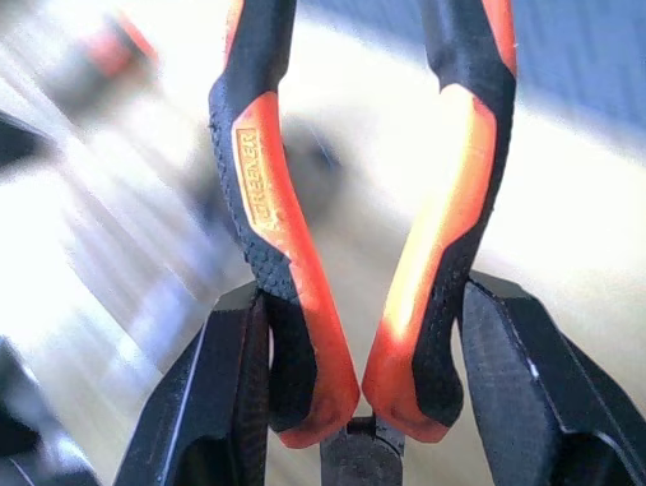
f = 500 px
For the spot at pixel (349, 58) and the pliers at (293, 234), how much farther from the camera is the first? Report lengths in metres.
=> about 0.242 meters
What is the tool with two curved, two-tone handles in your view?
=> It is a pair of pliers.
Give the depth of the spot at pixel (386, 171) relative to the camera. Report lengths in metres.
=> about 0.284 meters
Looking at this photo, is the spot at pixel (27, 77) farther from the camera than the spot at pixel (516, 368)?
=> yes
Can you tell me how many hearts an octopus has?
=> Three hearts
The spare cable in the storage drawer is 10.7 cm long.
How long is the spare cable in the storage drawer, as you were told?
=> The spare cable is 10.7 cm long.
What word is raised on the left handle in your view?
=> The raised lettering appears to read "GREENER".
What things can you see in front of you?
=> I can see pliers between my black gripper fingers, with a pale surface, a blue area and some blurry dark objects behind them.
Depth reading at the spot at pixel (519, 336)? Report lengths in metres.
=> about 0.073 meters
